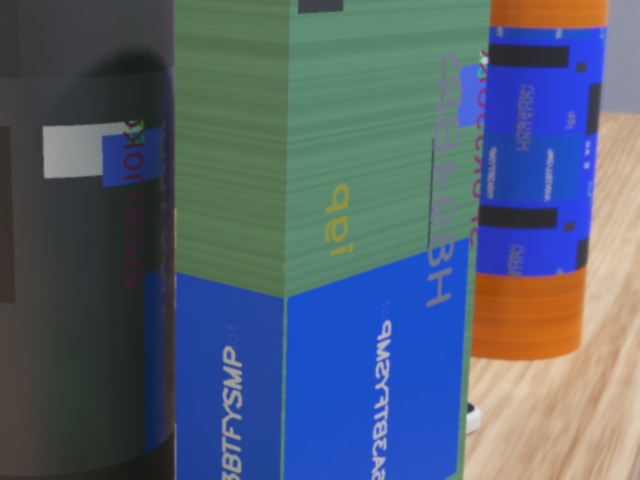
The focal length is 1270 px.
What's the z-distance of pixel (48,407) from the camera? Answer in mm. Answer: 348
distance camera pixel (260,459)
Answer in mm. Answer: 332
How far is pixel (418,429) away from pixel (358,301)? Answer in mm. Answer: 58
